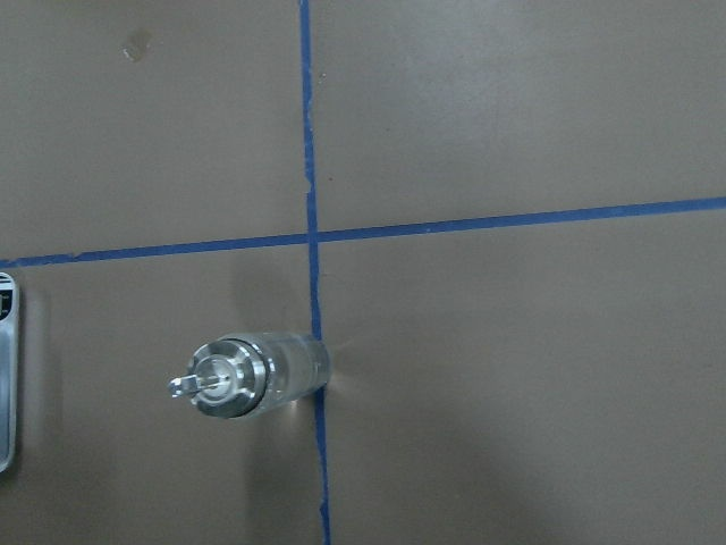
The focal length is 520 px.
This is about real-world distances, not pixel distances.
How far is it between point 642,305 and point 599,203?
3.81 inches

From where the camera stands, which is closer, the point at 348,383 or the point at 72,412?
the point at 348,383

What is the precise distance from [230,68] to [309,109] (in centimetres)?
10.1

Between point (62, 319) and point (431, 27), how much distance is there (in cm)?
48.8

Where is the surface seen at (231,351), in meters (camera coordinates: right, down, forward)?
(-0.087, 0.053, 0.347)

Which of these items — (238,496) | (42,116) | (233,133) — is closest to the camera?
(238,496)

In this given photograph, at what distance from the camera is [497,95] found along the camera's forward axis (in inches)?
19.57

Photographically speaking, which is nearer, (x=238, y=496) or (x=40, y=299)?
(x=238, y=496)

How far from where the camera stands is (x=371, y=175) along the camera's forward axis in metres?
0.513

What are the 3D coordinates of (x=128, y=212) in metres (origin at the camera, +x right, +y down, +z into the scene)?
(-0.252, -0.062, 0.561)

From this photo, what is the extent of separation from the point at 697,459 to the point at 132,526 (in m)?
0.524

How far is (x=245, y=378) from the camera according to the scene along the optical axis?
340mm

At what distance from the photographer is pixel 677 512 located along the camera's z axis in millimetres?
432

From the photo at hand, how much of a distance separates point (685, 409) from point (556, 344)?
115 millimetres

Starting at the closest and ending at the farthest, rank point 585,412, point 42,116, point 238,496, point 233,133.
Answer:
1. point 585,412
2. point 238,496
3. point 233,133
4. point 42,116

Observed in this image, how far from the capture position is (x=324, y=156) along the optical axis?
52.5 cm

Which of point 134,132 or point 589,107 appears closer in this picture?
point 589,107

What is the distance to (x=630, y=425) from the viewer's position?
0.446 metres

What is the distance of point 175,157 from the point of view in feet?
1.829

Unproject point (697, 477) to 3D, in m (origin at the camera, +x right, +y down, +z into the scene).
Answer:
(0.275, 0.171, 0.432)

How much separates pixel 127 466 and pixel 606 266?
501 mm

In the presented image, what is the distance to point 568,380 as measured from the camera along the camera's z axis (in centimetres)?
45.9

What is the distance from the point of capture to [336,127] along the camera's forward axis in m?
0.526
